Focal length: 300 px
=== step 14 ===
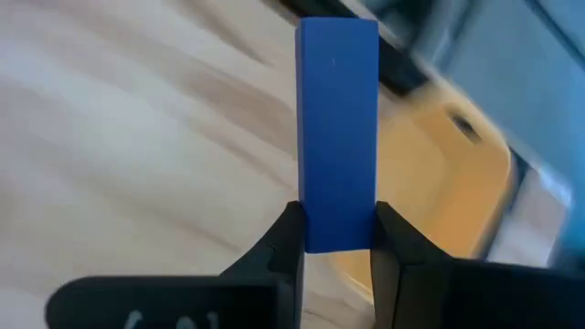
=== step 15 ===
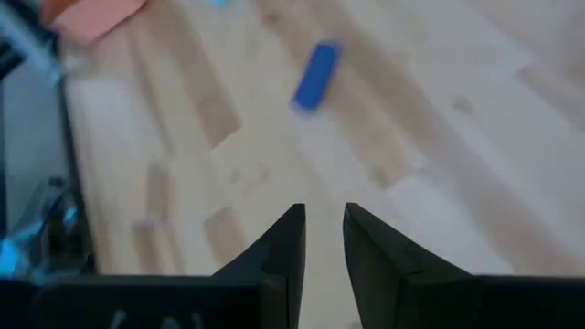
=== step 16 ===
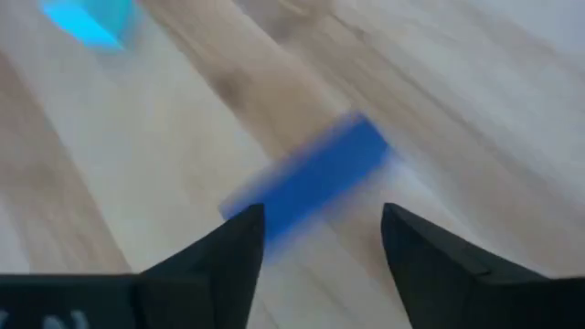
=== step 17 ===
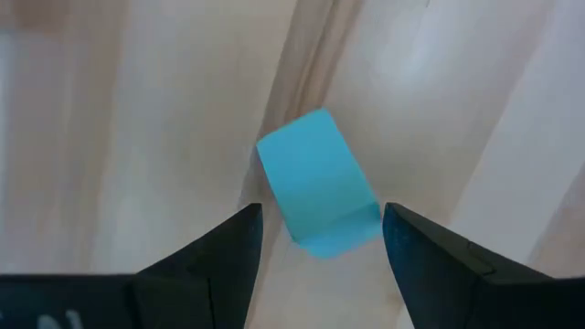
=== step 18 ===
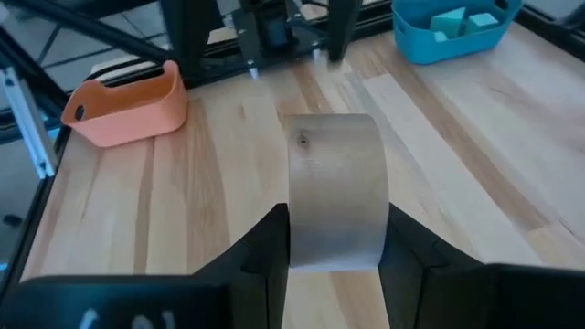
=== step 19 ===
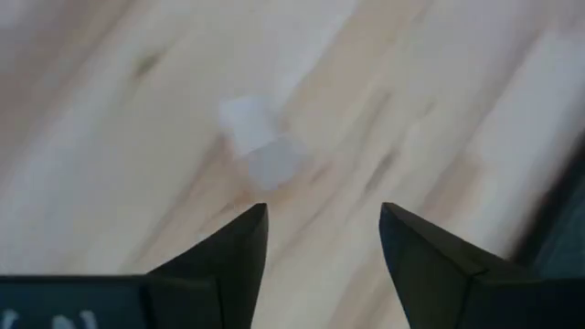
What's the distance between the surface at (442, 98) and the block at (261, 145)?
about 139 millimeters

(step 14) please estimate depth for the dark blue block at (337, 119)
about 89 millimeters

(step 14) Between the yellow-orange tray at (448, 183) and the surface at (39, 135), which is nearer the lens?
the surface at (39, 135)

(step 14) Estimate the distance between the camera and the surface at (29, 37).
about 174 millimeters

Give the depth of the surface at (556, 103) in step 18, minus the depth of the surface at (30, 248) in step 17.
226 millimeters

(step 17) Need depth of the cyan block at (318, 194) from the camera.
about 98 millimeters

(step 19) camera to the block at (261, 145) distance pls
about 182 millimeters

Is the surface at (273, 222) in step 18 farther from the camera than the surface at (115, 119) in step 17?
no

